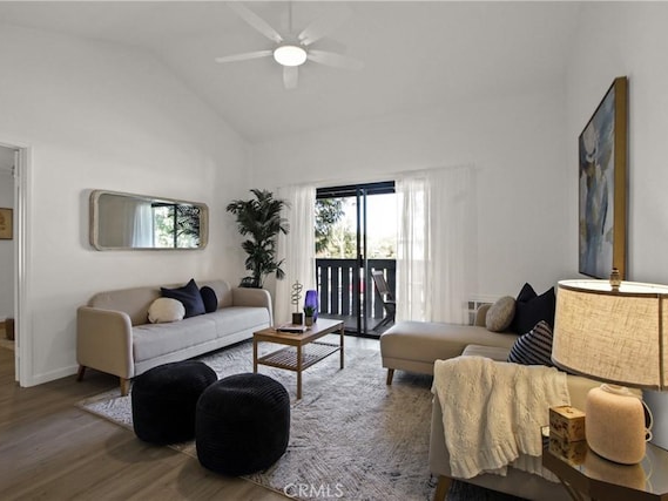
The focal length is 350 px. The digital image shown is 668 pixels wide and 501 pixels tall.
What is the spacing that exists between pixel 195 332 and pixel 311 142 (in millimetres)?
2944

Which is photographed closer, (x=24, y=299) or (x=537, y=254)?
(x=24, y=299)

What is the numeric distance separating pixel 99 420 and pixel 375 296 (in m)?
3.42

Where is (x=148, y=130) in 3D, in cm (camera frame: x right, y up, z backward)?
(-212, 137, -394)

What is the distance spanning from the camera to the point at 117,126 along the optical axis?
143 inches

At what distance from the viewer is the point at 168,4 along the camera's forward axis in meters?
3.08

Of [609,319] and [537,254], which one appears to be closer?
[609,319]

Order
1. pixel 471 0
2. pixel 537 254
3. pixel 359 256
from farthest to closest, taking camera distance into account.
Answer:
pixel 359 256
pixel 537 254
pixel 471 0

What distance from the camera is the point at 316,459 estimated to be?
1990 millimetres

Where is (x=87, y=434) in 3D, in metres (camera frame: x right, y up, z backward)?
(-1.57, -1.17, -2.18)

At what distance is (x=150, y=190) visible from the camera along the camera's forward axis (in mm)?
3976

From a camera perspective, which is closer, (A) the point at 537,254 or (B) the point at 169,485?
(B) the point at 169,485

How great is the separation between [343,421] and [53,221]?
3.06 metres

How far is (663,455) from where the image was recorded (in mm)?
1183

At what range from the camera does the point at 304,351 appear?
11.3 feet

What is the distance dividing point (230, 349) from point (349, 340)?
1476 millimetres

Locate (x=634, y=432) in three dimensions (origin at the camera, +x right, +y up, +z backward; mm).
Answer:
(896, -544, -1100)

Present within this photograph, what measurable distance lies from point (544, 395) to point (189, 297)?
11.1ft

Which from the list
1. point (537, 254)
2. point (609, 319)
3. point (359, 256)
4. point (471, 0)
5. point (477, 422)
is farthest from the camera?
point (359, 256)

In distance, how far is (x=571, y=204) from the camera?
3.33 meters

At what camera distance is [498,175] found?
12.7 ft

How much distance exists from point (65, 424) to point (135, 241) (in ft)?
6.56

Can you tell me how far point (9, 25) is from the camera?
281cm
